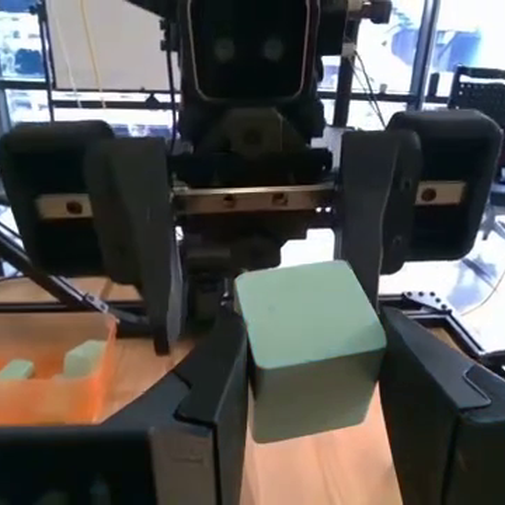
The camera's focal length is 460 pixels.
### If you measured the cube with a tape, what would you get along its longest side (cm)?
4.0

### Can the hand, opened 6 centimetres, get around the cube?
yes

